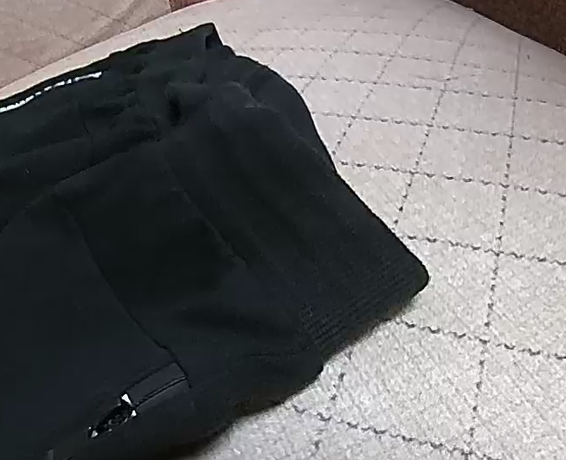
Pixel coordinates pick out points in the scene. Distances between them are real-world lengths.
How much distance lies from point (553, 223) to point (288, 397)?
94mm

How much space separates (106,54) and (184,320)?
0.33 metres

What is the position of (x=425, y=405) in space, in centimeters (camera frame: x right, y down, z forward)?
(3.0, 3.8, 10.8)

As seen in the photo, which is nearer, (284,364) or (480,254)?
(284,364)

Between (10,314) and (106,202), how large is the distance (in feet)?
0.14

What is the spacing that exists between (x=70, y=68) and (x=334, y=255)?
1.154 ft

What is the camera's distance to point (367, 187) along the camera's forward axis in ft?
0.57

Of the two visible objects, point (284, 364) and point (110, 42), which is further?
point (110, 42)

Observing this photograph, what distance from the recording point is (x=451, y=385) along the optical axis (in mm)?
110

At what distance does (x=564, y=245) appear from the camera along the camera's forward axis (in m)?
0.14

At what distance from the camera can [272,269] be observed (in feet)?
0.44

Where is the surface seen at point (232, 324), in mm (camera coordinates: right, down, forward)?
(-12, 22, 125)

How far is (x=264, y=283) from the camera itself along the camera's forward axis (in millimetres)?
133

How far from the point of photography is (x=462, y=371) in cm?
11.2

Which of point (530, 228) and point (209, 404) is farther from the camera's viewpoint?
point (530, 228)

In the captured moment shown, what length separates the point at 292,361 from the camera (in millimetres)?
120

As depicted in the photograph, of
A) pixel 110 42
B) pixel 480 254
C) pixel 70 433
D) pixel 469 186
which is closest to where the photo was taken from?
pixel 70 433

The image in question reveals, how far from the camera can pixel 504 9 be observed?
35.2 centimetres

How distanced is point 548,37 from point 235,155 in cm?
26.7

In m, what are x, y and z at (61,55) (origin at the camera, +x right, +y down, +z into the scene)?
(-0.206, -0.165, 0.447)

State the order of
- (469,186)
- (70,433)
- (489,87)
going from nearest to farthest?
(70,433)
(469,186)
(489,87)

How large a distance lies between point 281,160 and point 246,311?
1.91 inches

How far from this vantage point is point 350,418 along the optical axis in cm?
10.9
